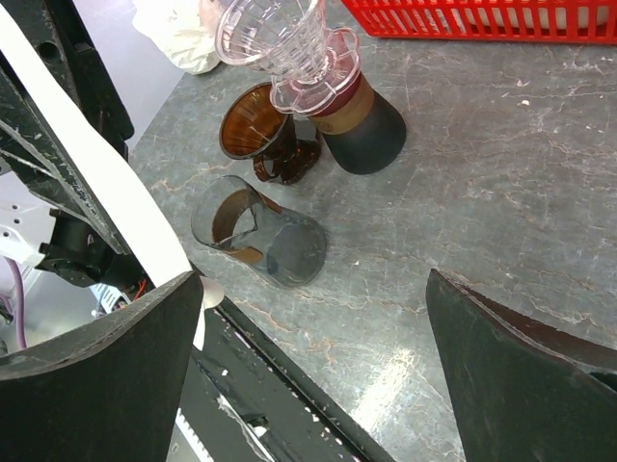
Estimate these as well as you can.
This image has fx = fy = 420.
In camera coordinates, the point at x=67, y=53 has a depth of 7 in.
Of the point at x=153, y=234 and the point at x=344, y=90, the camera is closer to the point at x=153, y=234.
From the lens, the point at x=538, y=317 is about 13 in away.
The picture puts the point at x=254, y=43 at a depth of 14 in.
The picture puts the point at x=139, y=118 at a depth of 32 in.
As the crow flies, the point at x=67, y=53 to the point at x=254, y=43 is 8 in.
The point at x=172, y=57 appears at a camera distance of 27 in.
distance from the point at x=139, y=118 to the point at x=538, y=317 is roughly 30 in
